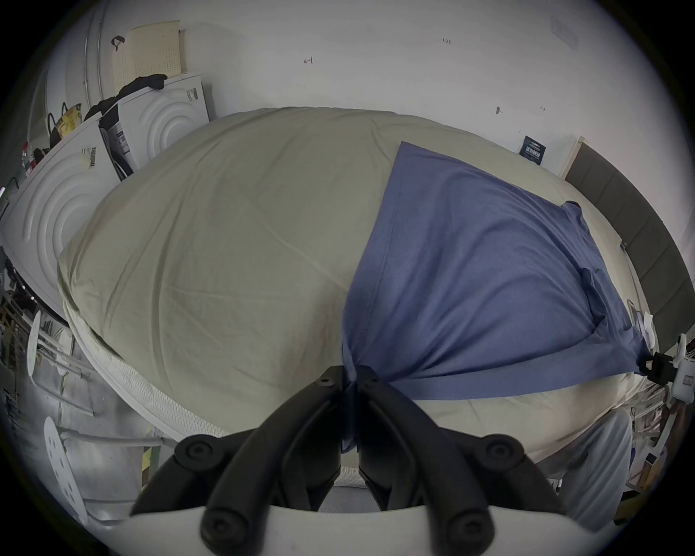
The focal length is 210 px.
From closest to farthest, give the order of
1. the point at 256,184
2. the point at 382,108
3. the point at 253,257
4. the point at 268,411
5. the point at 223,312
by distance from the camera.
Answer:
1. the point at 268,411
2. the point at 223,312
3. the point at 253,257
4. the point at 256,184
5. the point at 382,108

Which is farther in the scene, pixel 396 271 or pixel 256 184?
pixel 256 184

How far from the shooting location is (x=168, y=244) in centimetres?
20.8

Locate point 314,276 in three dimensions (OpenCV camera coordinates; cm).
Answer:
(-3.1, -0.2, 19.0)

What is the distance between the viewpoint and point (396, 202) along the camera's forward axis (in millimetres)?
258

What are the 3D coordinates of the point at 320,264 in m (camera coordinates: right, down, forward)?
(-0.027, -0.014, 0.199)

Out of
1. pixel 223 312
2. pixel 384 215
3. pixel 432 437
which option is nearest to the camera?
pixel 432 437

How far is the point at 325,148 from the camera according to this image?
14.46 inches

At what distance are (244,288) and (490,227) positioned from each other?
0.313 metres

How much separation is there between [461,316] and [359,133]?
50.4cm

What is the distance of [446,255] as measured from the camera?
0.207 metres

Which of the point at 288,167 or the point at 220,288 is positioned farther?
the point at 288,167

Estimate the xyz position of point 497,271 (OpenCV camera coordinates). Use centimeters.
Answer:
(17.0, -0.8, 19.5)

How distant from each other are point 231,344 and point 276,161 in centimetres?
33.1

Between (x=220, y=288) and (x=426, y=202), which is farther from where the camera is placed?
(x=426, y=202)

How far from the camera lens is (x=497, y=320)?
0.545 ft

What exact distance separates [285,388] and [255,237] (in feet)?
0.536

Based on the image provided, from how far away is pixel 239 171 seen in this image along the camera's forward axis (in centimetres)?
31.2

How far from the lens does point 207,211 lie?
0.244 metres

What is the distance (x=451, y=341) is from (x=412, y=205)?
18.1 cm

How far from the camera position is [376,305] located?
0.173 meters

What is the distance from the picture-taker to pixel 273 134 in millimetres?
440
